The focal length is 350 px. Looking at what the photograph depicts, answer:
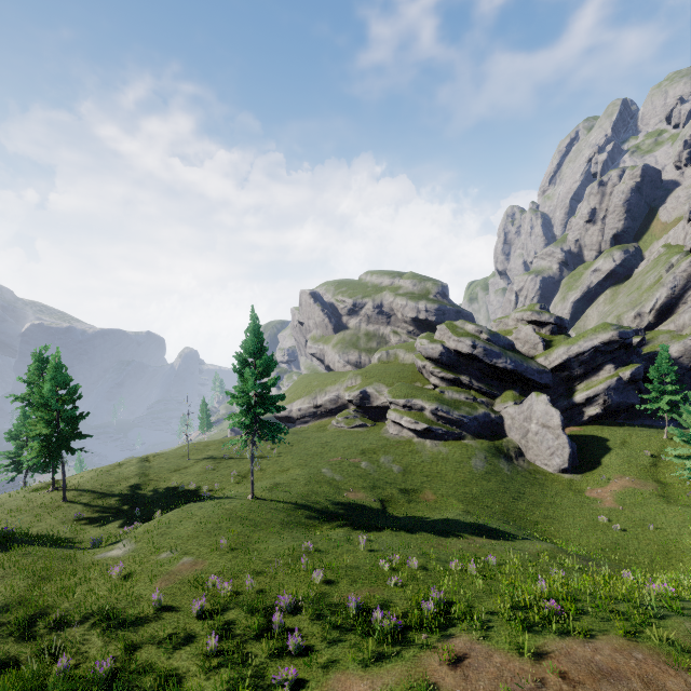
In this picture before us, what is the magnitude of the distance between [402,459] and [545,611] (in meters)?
27.3

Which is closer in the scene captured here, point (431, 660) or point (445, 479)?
point (431, 660)

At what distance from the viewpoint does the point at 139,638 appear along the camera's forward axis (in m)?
13.6

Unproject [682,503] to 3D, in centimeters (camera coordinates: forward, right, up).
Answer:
(3045, 2974, -1394)

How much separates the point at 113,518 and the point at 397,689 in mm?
27199

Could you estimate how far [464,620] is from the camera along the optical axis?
1339 centimetres

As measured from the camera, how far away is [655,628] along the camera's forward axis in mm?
11805

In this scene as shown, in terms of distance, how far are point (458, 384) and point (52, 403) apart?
46.2 meters

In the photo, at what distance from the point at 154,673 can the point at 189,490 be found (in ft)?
72.1

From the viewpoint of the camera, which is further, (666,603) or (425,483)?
(425,483)

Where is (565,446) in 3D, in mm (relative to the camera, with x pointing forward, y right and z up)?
(39000, 24802, -11395)

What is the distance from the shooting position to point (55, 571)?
18.0 meters

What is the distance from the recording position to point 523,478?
37.8 meters

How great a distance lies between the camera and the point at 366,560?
62.9 feet

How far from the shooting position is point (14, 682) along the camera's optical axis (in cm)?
1099

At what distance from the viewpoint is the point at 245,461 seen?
39.5 m

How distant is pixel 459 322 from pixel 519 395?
13.4 meters

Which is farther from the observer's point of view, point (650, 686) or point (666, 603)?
point (666, 603)

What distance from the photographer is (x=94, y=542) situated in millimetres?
21188

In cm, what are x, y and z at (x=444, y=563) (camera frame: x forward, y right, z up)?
(1955, 559, -1231)

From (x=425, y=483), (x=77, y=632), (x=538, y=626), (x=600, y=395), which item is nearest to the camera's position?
(x=538, y=626)

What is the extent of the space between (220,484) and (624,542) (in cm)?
3475

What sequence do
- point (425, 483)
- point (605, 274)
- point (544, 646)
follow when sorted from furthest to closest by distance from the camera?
point (605, 274)
point (425, 483)
point (544, 646)
